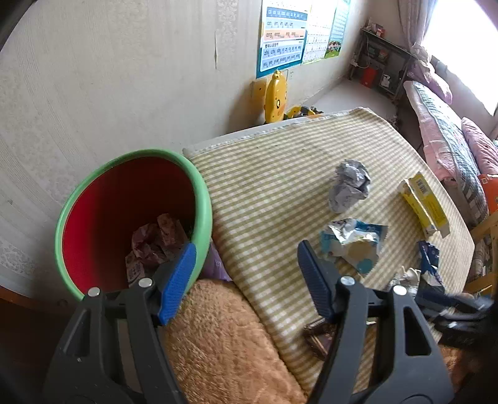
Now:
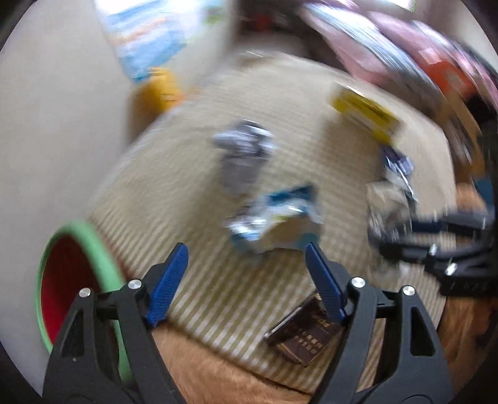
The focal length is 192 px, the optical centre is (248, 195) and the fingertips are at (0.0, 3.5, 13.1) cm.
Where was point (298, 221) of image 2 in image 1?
[369, 247]
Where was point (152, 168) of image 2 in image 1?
[264, 153]
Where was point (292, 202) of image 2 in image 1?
[370, 232]
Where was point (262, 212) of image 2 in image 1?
[350, 229]
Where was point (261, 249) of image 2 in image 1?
[339, 253]
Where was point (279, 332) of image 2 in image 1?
[318, 327]
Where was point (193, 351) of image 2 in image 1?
[245, 311]
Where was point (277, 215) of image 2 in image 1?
[359, 236]
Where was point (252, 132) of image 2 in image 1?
[362, 173]
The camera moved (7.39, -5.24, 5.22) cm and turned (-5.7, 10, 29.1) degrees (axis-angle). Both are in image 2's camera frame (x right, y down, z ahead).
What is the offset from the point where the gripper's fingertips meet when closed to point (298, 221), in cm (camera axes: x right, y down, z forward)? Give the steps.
Match in image 1: (369, 247)
Lens distortion: too large to triangulate
Estimated depth ≈ 16.7 cm
Right of the camera ≈ 4.5 cm
Down from the camera ≈ 2.3 cm
From the fingertips = (right, down, depth) − fingertips = (4.5, 2.3, 16.7) − (0.0, 3.5, 13.1) = (4.5, -1.2, 3.6) cm
Is that point where the fingertips would close? no
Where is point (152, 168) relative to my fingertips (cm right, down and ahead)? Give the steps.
Match in image 1: (264, 153)
Lens distortion: too large to triangulate
Estimated depth ≈ 24.4 cm
Right of the camera ≈ -13.5 cm
Down from the camera ≈ -3.9 cm
From the fingertips = (right, down, depth) − fingertips = (-13.5, -3.9, 24.4) − (0.0, 3.5, 13.1) = (-13.5, -7.4, 11.3) cm
Is that point where the fingertips would close? no
